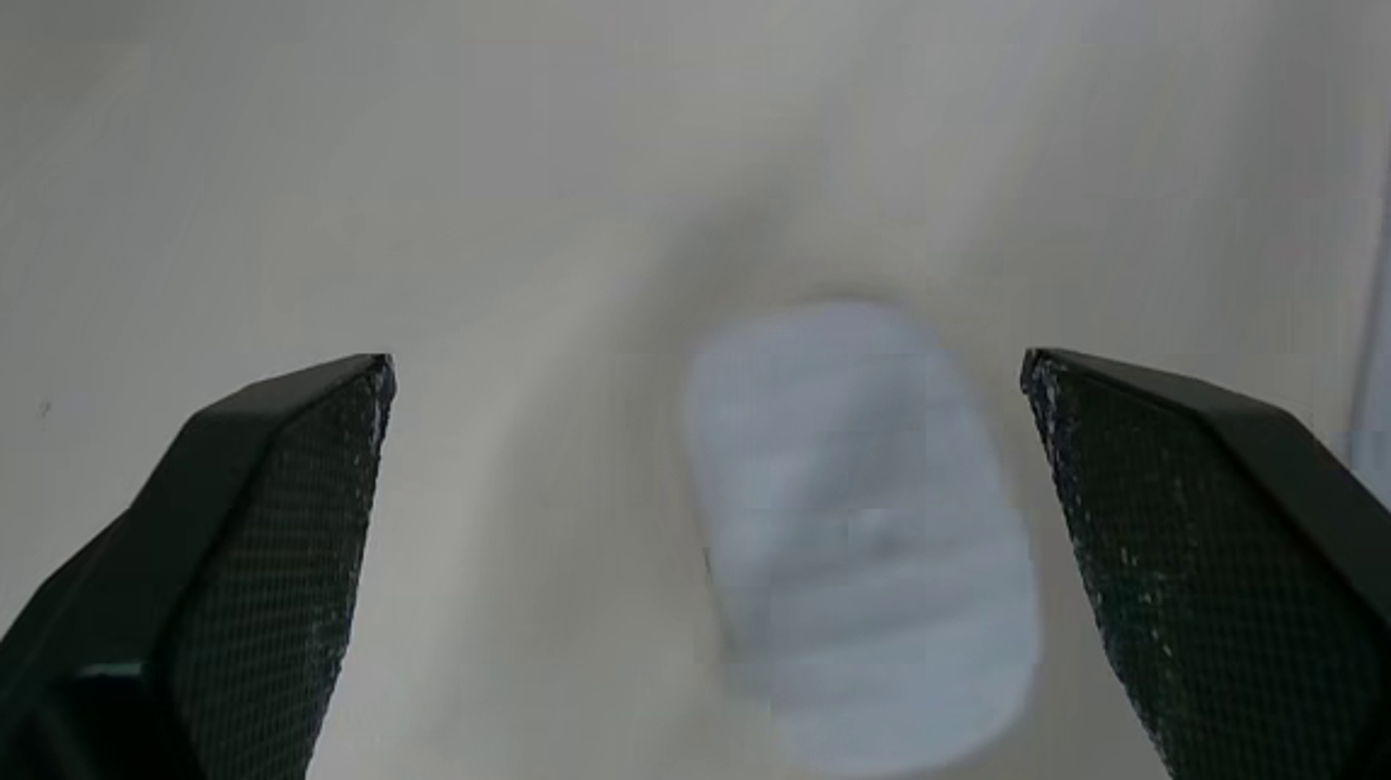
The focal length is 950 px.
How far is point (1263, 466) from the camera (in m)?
0.069
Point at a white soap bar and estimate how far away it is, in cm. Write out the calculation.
Location: (861, 522)
Edge pixels: (814, 306), (916, 769)
Size in pixels = sqrt((916 - 814)**2 + (769 - 306)**2) = 474 px
Physical size ~ 6.1 cm
Depth = focal length * physical size / size in pixels = 950 * 6.1 / 474 = 12.2 cm
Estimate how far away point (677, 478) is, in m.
0.127
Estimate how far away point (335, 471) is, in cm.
8.2
